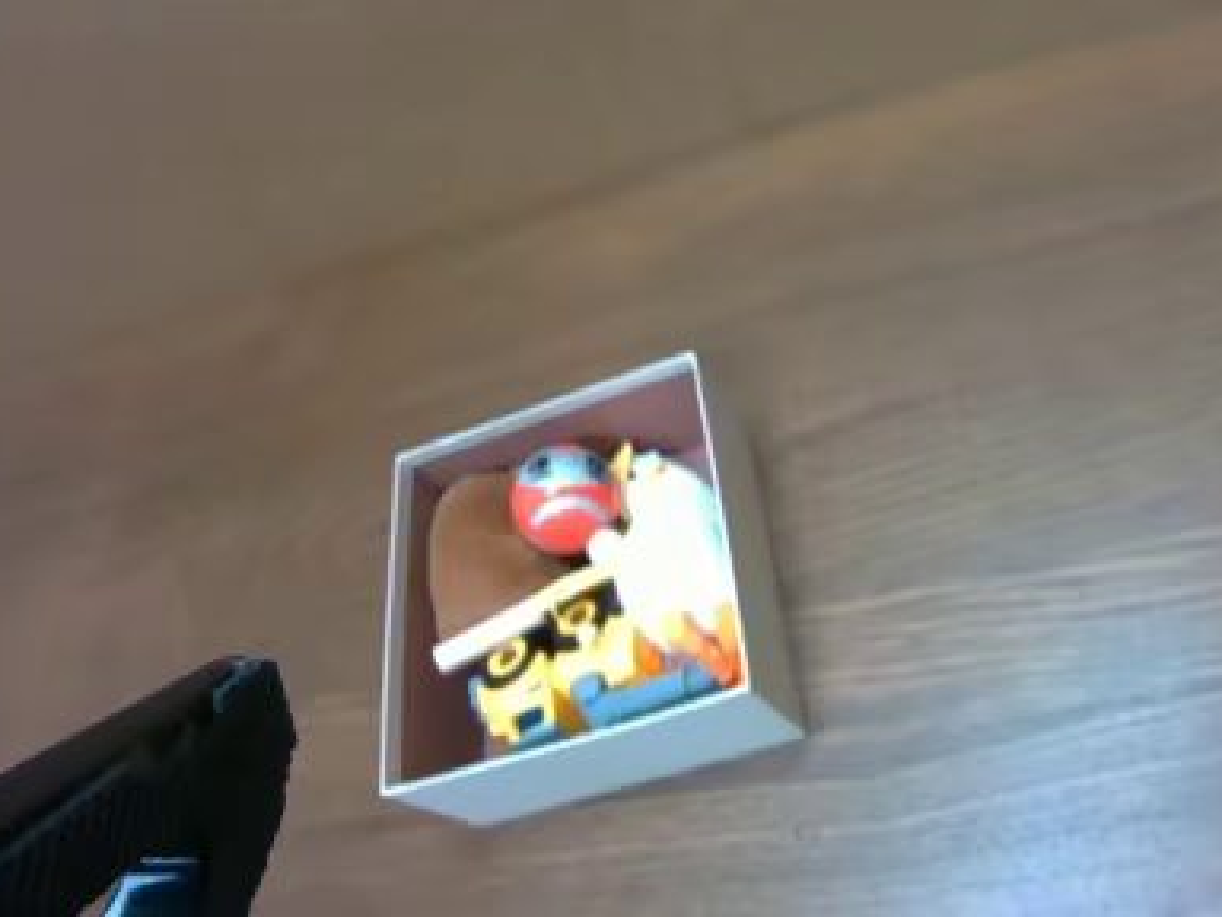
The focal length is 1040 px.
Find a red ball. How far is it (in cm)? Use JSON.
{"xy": [564, 488], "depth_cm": 55.4}
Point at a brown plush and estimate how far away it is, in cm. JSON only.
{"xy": [488, 568], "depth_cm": 55.9}
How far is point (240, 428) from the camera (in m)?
0.810
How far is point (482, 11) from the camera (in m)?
0.681
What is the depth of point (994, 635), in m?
0.525
